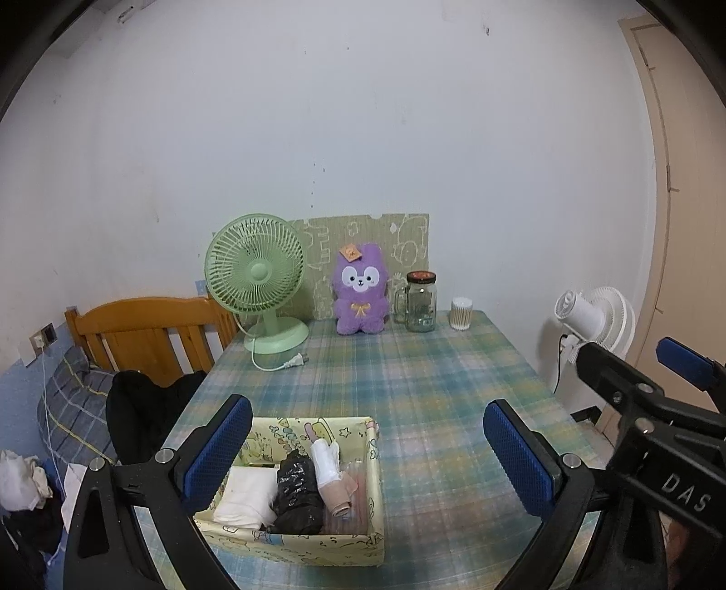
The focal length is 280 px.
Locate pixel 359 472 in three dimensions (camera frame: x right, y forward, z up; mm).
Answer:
(-8, 287, -178)

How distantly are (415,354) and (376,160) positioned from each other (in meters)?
0.481

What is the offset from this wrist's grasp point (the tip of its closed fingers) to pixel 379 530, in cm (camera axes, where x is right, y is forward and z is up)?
(1.1, 4.8, -13.8)

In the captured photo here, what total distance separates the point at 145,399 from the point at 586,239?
1555 mm

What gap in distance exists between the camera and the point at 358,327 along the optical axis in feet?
2.266

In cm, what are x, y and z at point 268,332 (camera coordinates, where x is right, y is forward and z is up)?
(-24.5, 67.5, -3.8)

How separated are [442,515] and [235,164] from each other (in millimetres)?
841

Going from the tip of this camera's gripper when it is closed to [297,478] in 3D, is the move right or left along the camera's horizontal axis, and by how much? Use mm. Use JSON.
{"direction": "left", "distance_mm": 70}

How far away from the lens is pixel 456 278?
0.759m

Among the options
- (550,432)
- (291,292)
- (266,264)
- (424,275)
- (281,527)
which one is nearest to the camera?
(281,527)

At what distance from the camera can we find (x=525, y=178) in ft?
2.090

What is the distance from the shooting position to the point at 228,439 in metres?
0.087

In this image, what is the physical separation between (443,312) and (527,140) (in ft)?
1.935

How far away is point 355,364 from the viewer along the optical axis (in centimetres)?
57.9

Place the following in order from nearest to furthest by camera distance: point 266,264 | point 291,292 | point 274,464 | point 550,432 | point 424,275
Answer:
1. point 274,464
2. point 550,432
3. point 266,264
4. point 291,292
5. point 424,275

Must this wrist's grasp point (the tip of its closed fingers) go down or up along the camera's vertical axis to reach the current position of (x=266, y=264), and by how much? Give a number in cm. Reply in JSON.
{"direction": "up", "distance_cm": 13.8}

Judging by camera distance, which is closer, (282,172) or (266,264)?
(266,264)

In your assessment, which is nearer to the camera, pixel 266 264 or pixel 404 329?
pixel 266 264

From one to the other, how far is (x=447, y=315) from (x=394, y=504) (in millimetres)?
567

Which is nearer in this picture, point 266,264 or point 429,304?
point 266,264

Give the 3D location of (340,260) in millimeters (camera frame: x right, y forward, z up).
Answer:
(-64, 688, 144)

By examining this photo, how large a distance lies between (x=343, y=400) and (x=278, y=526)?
280 millimetres

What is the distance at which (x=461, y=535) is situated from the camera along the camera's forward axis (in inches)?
9.21

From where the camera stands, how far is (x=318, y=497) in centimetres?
24.2

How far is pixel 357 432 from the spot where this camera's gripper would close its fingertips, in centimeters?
20.3

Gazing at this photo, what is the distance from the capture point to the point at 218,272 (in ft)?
1.610

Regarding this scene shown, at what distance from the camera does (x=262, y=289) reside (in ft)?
1.747
